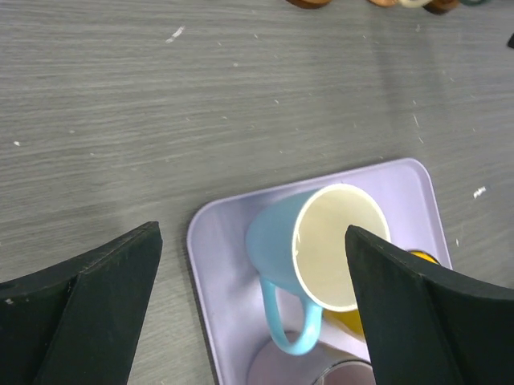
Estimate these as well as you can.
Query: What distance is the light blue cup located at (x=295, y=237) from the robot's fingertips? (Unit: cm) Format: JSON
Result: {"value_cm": 4.7}
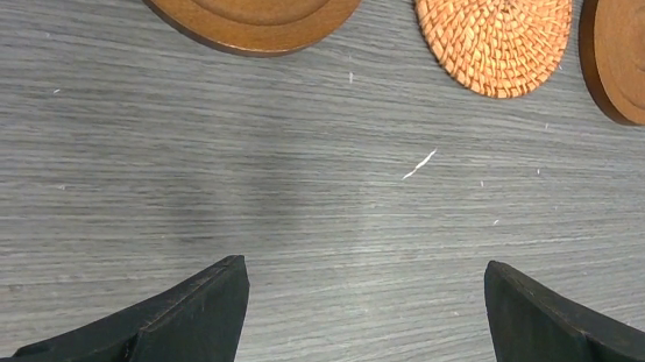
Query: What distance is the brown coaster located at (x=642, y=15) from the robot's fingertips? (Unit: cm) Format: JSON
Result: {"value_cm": 26.4}
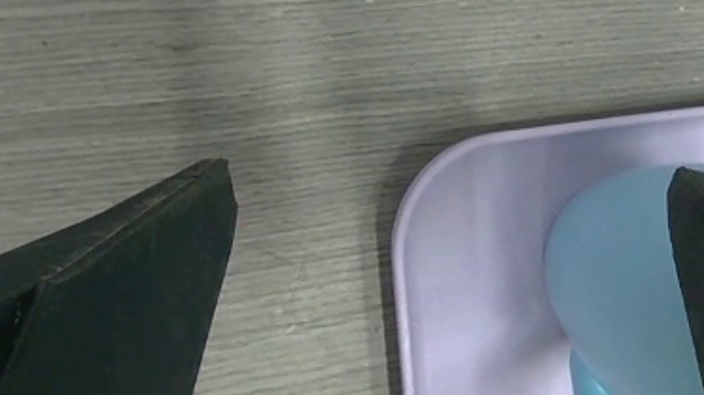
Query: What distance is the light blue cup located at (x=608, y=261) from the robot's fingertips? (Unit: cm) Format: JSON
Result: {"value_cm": 7.5}
